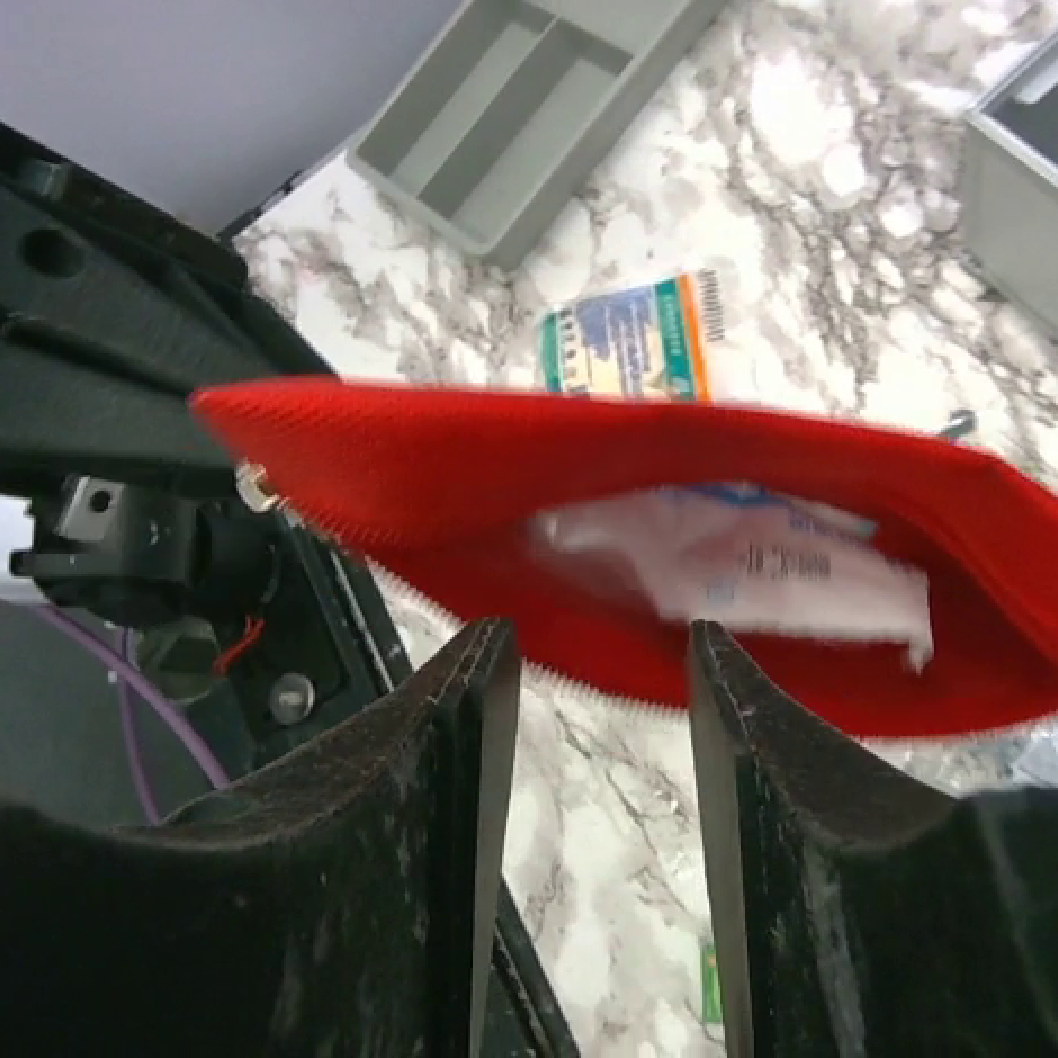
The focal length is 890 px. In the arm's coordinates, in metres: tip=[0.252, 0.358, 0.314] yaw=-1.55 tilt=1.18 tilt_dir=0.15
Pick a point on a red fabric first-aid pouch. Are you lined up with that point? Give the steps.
Red fabric first-aid pouch: pixel (428, 482)
Where the gripper would land if it went straight down: (623, 650)
Gap right in the picture: about -0.014 m
Gap up in the picture: about 0.018 m
Picture right, in the arm's axes = (cos(yaw), sin(yaw)) = (cos(-1.55), sin(-1.55)) = (0.021, -1.000)
Picture up, in the arm's axes = (-sin(yaw), cos(yaw)) = (1.000, 0.021)
Move = gap right * picture right + gap up * picture up = -0.014 * (0.021, -1.000) + 0.018 * (1.000, 0.021) = (0.018, 0.014) m
New position = tip + move = (0.252, 0.358) + (0.018, 0.014) = (0.270, 0.372) m
Length of the move = sqrt(0.018^2 + 0.014^2) = 0.023 m
Lined up (within 0.02 m)? 0.023 >= 0.02, so no
